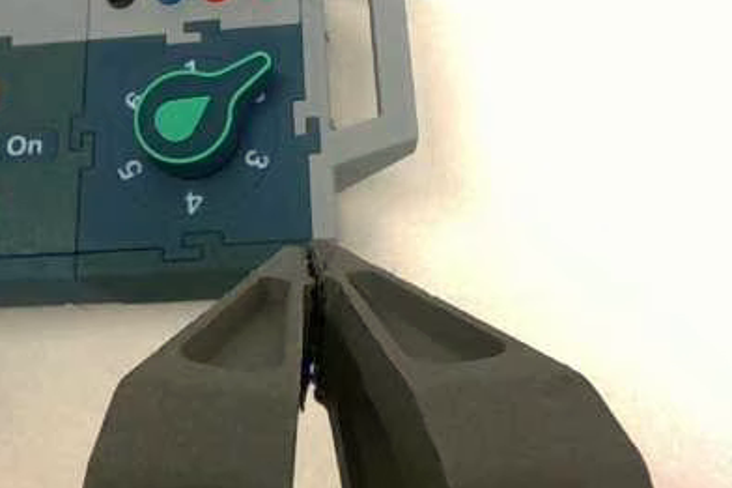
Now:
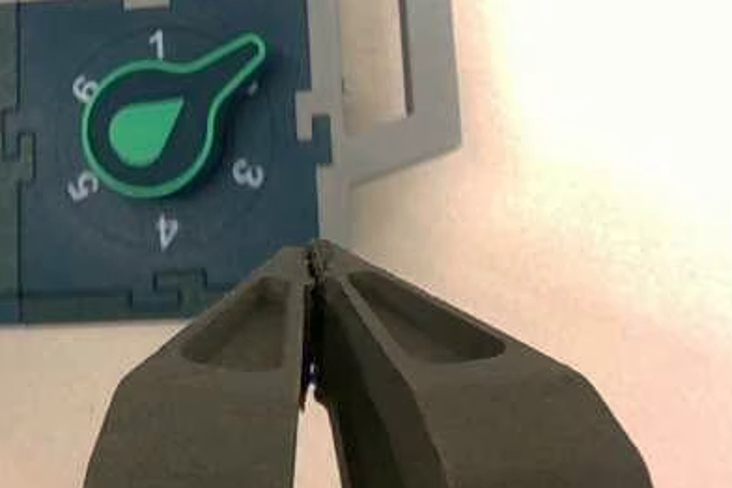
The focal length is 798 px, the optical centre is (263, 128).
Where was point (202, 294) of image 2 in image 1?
[220, 250]
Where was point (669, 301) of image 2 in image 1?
[605, 302]
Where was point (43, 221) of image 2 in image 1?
[98, 196]
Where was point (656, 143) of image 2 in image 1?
[586, 174]
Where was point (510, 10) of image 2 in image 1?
[465, 74]
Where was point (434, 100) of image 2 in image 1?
[397, 105]
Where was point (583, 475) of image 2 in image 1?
on the gripper
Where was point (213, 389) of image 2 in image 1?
on the gripper
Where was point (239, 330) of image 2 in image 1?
on the gripper
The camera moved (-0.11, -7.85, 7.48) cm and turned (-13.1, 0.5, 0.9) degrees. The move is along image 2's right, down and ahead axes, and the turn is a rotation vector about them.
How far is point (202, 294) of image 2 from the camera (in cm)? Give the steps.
Match in image 1: (220, 250)
Lens distortion: small
Corrected for the turn = (220, 250) rotated by (13.1, -0.5, -0.9) degrees = (214, 67)
Shift in y = 67 - 294 = -227 px
Pixels from centre = 67 - 128 = -61 px
Depth = (focal length * move down - pixels from centre * move ahead) / shift = (798 * (-7.85) - (-61) * 7.48) / (-227) = (-6264.3 - (-456.28)) / (-227) = -5808.02 / (-227) = 25.6 cm
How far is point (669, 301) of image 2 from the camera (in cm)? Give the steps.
Match in image 1: (605, 302)
Lens distortion: small
Corrected for the turn = (605, 302) rotated by (13.1, -0.5, -0.9) degrees = (591, 111)
Shift in y = 111 - 301 = -190 px
Pixels from centre = 111 - 128 = -17 px
Depth = (focal length * move down - pixels from centre * move ahead) / shift = (798 * (-7.85) - (-17) * 7.48) / (-190) = (-6264.3 - (-127.16)) / (-190) = -6137.14 / (-190) = 32.3 cm
